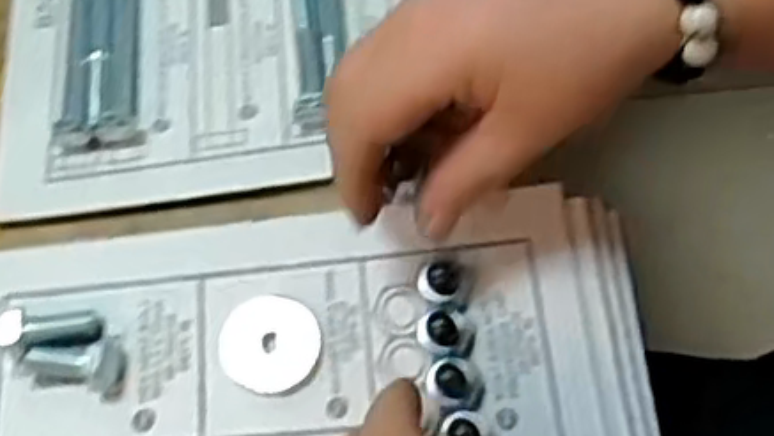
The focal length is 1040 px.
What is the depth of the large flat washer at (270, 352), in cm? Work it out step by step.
Endpoints: (216, 345), (323, 345)
Real size ≈ 3.6 cm
Size in the image = 323 - 216 = 107 px
Distance = focal length · real size / size in the image = 1040 · 3.6 / 107 = 35.0 cm
